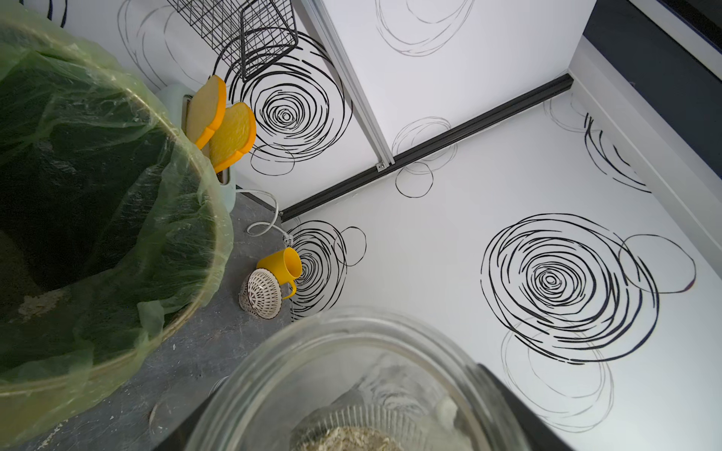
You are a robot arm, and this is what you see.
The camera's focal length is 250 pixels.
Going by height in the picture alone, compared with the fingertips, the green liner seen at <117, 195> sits higher.
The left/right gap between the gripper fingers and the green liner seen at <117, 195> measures 25.1 centimeters left.
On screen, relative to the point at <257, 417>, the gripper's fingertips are higher.
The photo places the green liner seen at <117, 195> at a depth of 26.2 centimeters.
